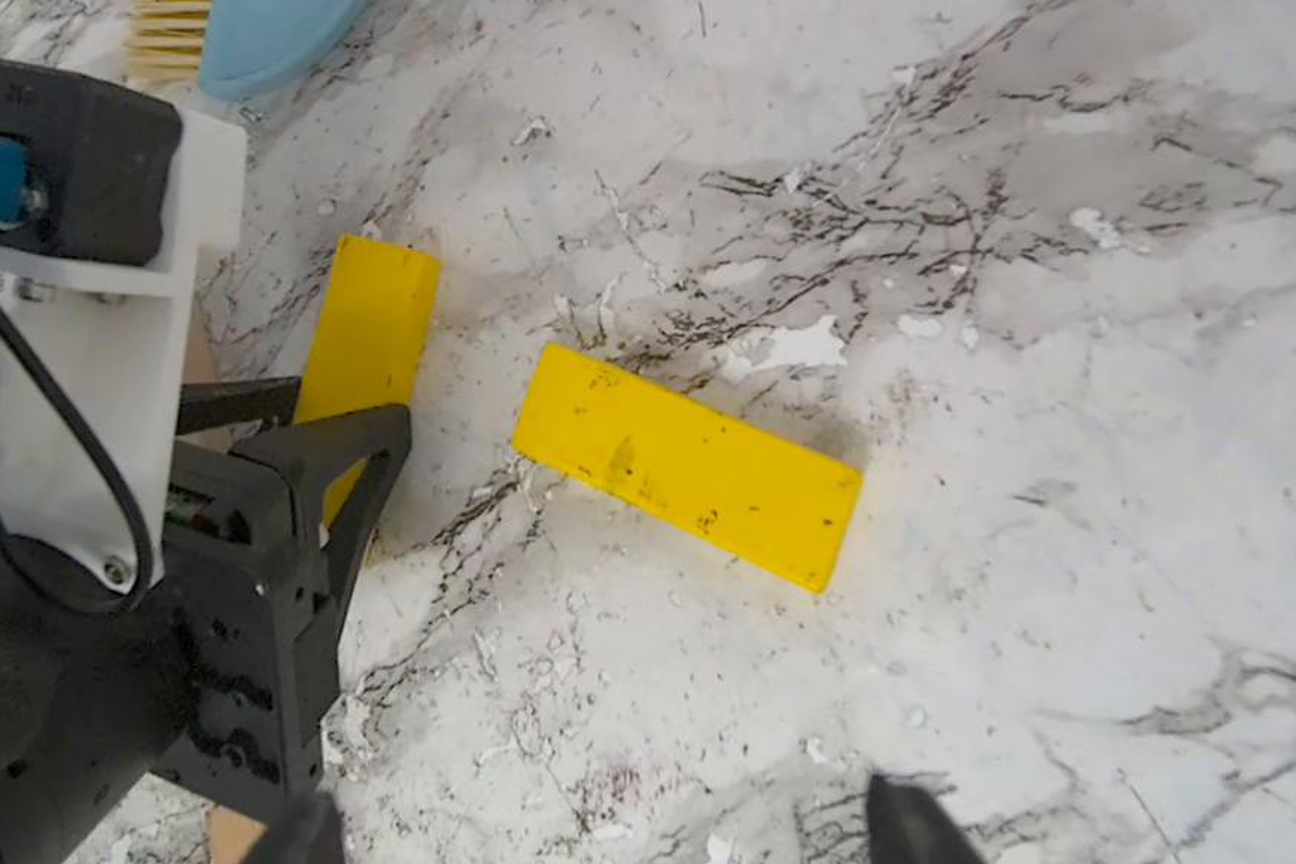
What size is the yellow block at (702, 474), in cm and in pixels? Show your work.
Actual span ≈ 8.9 cm
Edges: (527, 400), (845, 535)
Apparent span = √((845 - 527)² + (535 - 400)²) = 345 px
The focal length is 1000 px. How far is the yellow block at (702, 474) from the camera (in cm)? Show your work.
Distance = focal length · actual span / apparent span = 1000 · 8.9 / 345 = 25.8 cm
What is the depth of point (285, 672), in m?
0.21
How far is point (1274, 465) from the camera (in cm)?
22.5
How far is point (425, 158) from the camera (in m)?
0.32
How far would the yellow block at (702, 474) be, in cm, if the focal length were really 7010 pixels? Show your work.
Distance = focal length · actual span / apparent span = 7010 · 8.9 / 345 = 180.8 cm
